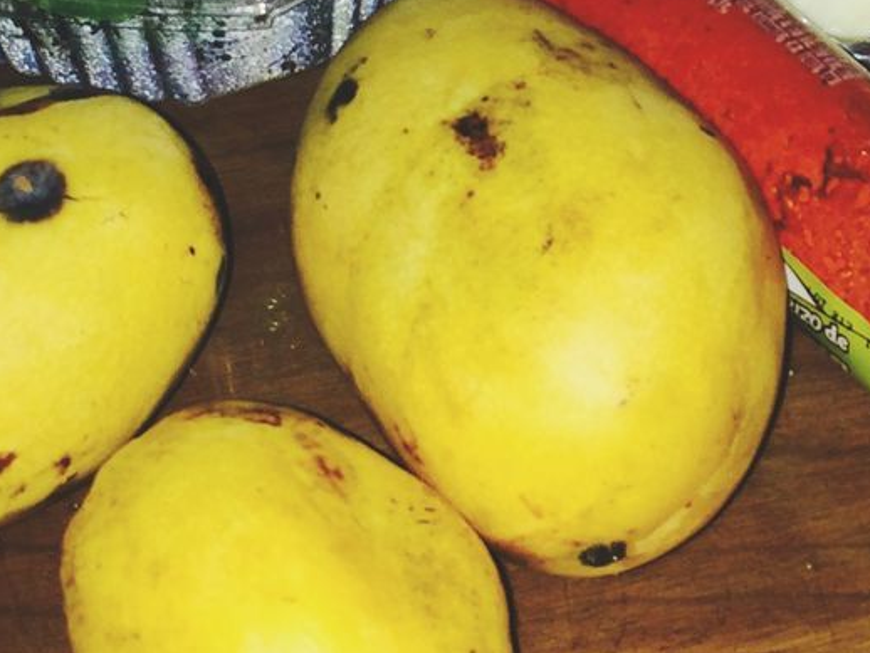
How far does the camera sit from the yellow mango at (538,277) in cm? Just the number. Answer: 41.3
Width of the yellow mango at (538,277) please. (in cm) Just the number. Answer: 6.7
